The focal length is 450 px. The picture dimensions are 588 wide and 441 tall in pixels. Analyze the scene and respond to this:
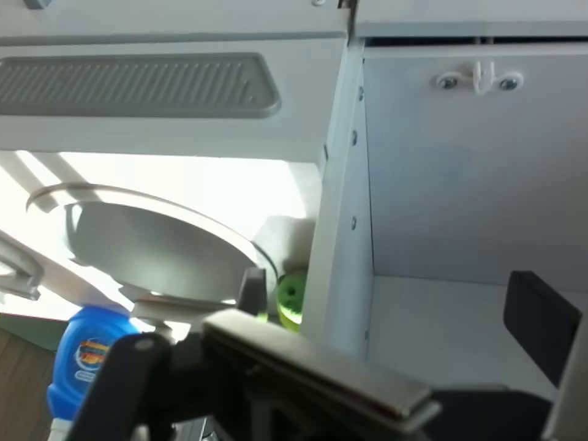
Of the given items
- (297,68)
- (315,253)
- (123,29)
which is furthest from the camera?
(123,29)

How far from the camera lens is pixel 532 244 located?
0.37m

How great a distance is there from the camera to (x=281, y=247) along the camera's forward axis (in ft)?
0.88

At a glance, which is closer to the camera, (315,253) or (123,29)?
(315,253)

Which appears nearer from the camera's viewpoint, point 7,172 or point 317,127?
point 317,127

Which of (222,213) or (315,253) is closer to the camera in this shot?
(315,253)

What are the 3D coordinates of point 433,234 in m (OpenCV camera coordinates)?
(0.120, 0.012, 0.385)

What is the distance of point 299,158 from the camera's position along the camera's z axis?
0.653 feet

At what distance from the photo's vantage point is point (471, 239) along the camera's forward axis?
15.01 inches

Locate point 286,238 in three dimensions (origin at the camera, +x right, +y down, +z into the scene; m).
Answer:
(-0.004, 0.010, 0.256)

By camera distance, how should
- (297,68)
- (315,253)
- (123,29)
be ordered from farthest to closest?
1. (123,29)
2. (297,68)
3. (315,253)

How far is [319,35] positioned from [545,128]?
0.479ft

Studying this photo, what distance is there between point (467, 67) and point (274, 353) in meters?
0.21

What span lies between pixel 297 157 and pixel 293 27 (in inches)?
3.69

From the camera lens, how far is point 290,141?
0.20 m

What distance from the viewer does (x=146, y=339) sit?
0.371 feet

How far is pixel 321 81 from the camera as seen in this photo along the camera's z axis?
8.87 inches

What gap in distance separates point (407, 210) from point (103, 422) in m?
0.31

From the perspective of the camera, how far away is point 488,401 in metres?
0.10

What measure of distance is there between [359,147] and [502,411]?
0.19 m

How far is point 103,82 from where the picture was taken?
0.25m

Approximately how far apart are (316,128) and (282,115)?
0.02 m

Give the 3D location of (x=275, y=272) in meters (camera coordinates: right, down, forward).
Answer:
(-0.012, 0.034, 0.294)
